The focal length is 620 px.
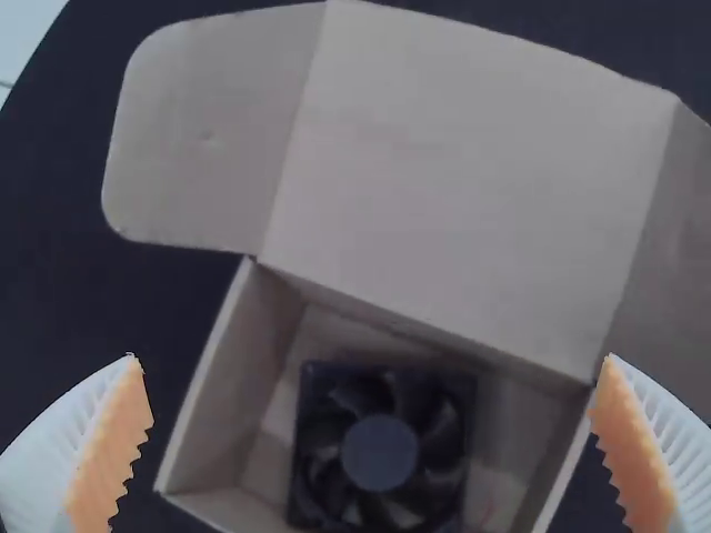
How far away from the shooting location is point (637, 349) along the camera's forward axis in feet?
0.789

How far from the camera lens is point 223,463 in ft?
1.057

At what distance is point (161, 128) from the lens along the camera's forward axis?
0.222m

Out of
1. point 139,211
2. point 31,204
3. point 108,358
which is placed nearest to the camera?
point 139,211

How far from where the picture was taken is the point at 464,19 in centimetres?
40.2

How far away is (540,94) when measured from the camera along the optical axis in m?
0.233

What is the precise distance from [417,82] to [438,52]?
1.6 centimetres

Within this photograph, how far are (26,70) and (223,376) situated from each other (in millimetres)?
444

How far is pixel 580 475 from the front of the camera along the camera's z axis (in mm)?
313

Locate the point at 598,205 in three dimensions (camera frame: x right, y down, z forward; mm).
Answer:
(95, -30, 231)

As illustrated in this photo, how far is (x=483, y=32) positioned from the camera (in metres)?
0.236

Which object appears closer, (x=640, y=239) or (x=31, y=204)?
(x=640, y=239)

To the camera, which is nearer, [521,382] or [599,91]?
[599,91]

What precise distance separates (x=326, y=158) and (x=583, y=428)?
0.528 feet

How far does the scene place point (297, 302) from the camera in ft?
1.156

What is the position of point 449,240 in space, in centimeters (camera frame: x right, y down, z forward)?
(3.5, -1.6, 25.3)

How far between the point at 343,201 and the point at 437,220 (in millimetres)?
42

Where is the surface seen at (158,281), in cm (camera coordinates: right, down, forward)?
(-14.1, 0.1, 40.1)

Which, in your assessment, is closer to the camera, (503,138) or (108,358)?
(503,138)

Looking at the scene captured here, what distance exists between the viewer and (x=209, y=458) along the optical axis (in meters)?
0.303

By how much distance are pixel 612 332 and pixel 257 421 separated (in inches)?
8.35

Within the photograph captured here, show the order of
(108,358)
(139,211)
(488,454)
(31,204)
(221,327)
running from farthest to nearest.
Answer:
(31,204)
(108,358)
(488,454)
(221,327)
(139,211)
